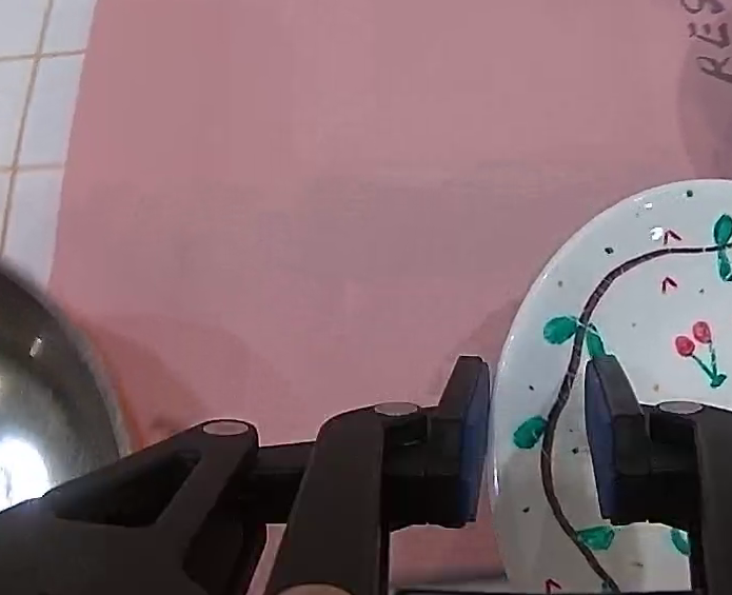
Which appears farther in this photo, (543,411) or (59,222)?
(59,222)

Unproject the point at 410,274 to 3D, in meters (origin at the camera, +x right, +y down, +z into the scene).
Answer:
(0.014, -0.007, 0.243)

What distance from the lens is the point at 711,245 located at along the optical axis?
18.6cm

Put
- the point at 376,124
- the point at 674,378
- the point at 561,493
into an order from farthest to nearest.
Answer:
the point at 376,124 → the point at 674,378 → the point at 561,493

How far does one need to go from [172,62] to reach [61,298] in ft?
0.30

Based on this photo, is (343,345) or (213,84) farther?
(213,84)

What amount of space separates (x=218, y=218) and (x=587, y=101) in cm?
13.3

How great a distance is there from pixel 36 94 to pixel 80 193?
47 millimetres

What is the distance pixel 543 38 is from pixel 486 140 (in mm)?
50

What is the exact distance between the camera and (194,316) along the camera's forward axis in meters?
0.24

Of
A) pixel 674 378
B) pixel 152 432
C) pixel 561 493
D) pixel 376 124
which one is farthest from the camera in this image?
pixel 376 124

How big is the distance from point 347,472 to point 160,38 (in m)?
0.22

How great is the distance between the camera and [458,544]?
0.709 ft

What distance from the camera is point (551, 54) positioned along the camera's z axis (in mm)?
268

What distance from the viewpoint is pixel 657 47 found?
0.27 metres

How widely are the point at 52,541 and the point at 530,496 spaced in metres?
0.10

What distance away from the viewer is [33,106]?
10.38 inches

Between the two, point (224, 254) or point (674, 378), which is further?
point (224, 254)

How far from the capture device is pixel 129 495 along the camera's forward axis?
9.0 cm

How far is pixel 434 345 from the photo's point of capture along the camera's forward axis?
23.6cm

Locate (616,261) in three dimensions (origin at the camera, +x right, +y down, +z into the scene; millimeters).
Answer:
(59, -8, 178)

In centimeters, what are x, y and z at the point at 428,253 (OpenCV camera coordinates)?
(1.9, -1.4, 24.5)

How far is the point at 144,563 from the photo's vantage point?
0.07m
